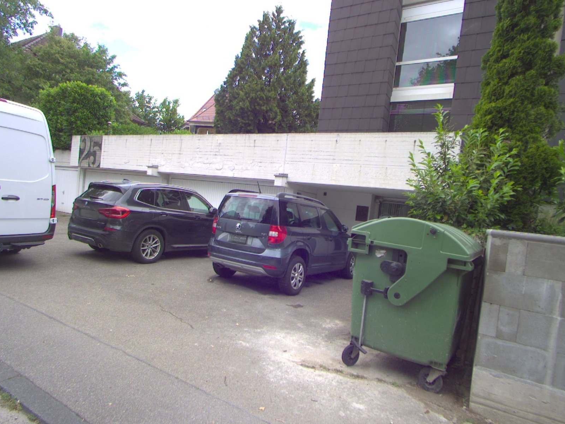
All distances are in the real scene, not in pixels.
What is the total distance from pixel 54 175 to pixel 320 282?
538cm

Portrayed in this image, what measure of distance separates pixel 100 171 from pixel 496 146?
50.0ft

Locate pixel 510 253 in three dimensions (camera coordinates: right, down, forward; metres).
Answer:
(1.76, 0.31, 2.76)

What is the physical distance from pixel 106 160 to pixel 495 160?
13.9m

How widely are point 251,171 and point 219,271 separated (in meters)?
4.62

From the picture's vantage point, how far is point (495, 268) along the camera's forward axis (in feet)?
9.16

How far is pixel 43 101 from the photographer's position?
16.3 metres

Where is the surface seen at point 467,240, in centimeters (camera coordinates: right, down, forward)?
(178, 26, 342)

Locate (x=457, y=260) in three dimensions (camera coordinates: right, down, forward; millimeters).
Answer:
(1389, 376, 2823)

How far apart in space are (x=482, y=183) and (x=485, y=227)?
530 millimetres

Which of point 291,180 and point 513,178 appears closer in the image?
point 513,178

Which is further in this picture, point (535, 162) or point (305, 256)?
point (305, 256)

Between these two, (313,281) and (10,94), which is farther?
(10,94)

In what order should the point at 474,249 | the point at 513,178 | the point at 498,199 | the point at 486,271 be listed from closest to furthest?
the point at 474,249
the point at 486,271
the point at 498,199
the point at 513,178

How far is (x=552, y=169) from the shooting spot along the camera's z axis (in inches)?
166

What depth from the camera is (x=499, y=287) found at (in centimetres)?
277

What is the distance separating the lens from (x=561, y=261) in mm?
2617

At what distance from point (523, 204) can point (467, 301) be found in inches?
75.8

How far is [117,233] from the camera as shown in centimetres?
652

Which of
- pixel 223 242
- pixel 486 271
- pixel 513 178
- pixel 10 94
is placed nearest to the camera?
pixel 486 271

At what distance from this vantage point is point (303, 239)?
6070 mm

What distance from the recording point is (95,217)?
6.70m

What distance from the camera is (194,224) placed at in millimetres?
8031
